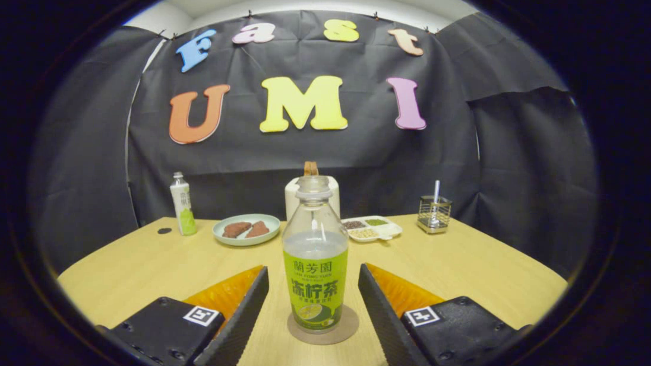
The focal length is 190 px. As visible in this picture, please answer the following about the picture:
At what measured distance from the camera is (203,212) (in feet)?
2.19

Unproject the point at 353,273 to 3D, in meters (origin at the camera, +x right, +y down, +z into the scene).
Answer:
(0.054, 0.190, 0.314)

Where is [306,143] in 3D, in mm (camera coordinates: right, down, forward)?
(-72, -171, 709)

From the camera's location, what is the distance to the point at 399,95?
73.5 cm

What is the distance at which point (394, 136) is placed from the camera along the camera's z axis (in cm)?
74.1

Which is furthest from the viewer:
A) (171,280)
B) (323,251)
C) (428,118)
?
(428,118)

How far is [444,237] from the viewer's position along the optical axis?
442mm

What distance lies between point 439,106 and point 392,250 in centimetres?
82.8

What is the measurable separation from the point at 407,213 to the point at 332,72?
78.3 cm

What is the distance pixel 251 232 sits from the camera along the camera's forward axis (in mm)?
479

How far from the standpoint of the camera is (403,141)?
0.75 m

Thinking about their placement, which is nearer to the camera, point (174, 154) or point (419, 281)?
point (419, 281)

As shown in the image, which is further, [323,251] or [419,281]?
[419,281]

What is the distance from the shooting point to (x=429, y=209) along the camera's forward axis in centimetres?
49.3

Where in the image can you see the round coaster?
(325, 338)

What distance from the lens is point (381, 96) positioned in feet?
2.40

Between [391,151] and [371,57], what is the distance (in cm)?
57.0

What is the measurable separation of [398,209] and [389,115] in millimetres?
457
